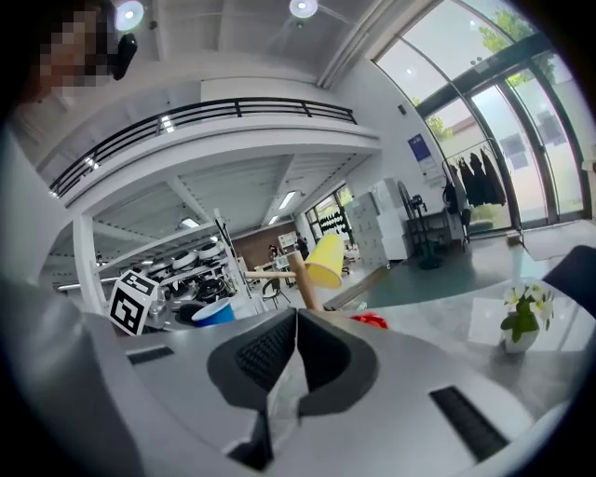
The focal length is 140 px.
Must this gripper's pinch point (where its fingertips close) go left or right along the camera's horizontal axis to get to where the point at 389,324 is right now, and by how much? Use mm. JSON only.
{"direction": "right", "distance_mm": 291}

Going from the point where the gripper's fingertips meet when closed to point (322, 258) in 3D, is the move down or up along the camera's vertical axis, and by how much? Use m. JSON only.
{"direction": "up", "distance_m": 0.025}

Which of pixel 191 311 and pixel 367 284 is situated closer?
pixel 191 311

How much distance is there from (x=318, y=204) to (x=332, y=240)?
4872 mm

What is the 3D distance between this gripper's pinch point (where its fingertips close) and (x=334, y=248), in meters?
0.14

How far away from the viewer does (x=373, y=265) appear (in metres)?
3.28

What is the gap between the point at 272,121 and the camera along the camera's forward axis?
1.53m

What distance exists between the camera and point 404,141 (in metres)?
2.02

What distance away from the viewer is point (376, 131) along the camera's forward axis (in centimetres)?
243.0

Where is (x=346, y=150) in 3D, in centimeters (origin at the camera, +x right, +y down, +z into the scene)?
(84.8, -166.8, 228.7)

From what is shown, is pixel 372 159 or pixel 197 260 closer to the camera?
pixel 197 260

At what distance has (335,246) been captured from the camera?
229 millimetres

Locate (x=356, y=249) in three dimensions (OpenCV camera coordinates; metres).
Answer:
(1.811, 0.312, 4.442)

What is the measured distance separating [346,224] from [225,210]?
3.71 m

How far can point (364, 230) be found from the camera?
3.25 m

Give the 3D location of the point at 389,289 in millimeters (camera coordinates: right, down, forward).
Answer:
(1292, 725, 1791)

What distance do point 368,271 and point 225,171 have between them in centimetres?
363.1

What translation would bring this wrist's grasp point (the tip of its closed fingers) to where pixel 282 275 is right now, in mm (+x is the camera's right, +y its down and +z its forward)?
(-18, -5, 77)

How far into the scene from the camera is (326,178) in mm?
4147

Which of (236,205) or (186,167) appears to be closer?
(186,167)

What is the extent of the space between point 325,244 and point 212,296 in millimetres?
1514

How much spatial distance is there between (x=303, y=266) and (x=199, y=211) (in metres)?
3.42

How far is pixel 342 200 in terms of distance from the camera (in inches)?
173.57

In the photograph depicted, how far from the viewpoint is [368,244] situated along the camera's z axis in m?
3.28

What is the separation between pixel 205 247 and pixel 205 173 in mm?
1368

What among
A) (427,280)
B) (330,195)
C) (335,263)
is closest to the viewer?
(335,263)

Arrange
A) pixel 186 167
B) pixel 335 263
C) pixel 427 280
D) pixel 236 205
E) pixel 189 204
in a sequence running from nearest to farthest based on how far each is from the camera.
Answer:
pixel 335 263 → pixel 186 167 → pixel 427 280 → pixel 189 204 → pixel 236 205
